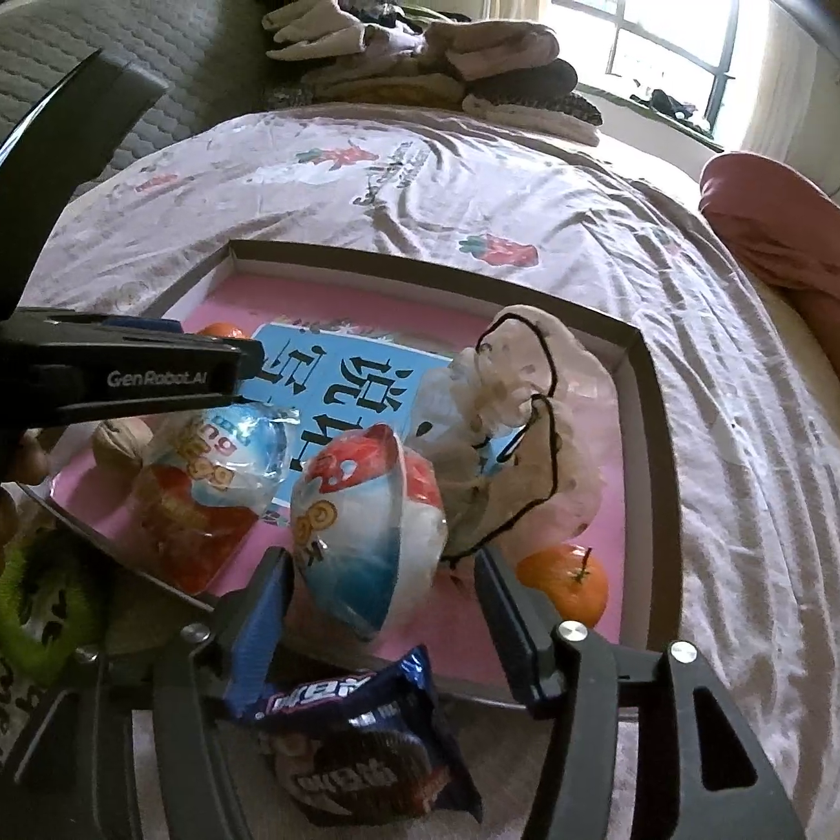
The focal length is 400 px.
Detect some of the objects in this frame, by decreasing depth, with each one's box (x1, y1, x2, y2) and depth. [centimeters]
- pink cardboard box: [28, 241, 681, 704]; 25.8 cm
- blue book: [241, 324, 450, 506]; 20.7 cm
- walnut: [92, 417, 152, 476]; 15.0 cm
- red white wrapped snack: [133, 403, 297, 594]; 12.1 cm
- red white wrapped snack: [291, 424, 446, 639]; 10.6 cm
- blue snack package: [244, 646, 483, 826]; 8.0 cm

